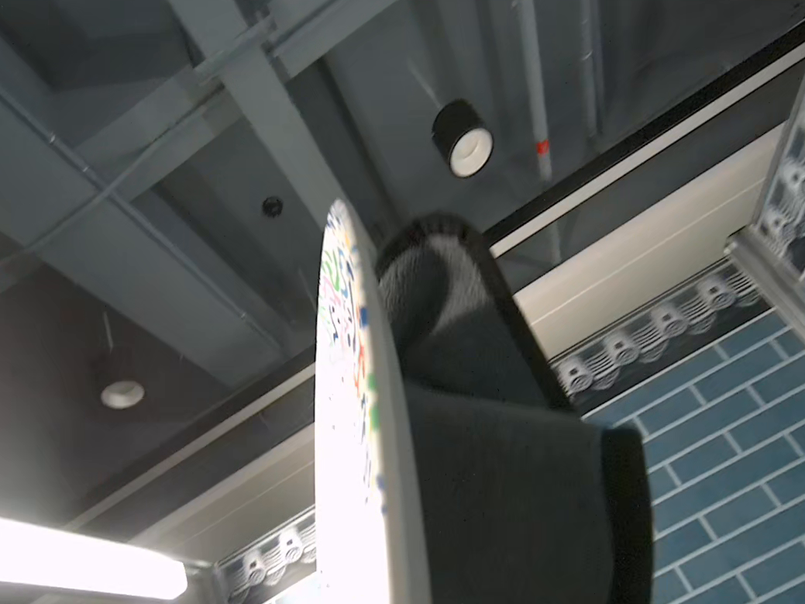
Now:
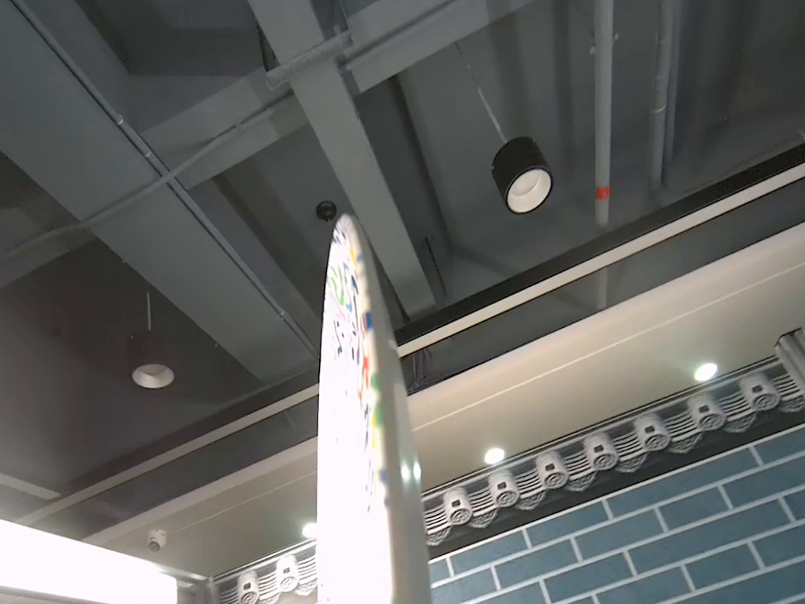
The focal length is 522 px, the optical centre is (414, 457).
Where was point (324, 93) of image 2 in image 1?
[254, 83]
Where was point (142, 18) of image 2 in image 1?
[59, 32]
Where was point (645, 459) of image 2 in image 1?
[618, 373]
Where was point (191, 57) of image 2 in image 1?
[116, 65]
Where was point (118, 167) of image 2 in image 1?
[57, 187]
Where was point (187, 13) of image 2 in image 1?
[104, 21]
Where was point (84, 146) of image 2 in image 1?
[18, 169]
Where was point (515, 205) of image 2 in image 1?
[459, 168]
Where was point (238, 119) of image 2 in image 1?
[172, 121]
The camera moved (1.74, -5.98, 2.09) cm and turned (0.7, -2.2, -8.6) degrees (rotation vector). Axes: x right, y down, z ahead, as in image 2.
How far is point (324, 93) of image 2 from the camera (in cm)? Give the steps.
In image 1: (254, 83)
Lens distortion: small, but non-square pixels can throw off triangulation
Depth by eye: about 148.1 cm
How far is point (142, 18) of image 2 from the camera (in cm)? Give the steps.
In image 1: (59, 32)
Lens distortion: small, but non-square pixels can throw off triangulation
Depth by eye: about 154.3 cm
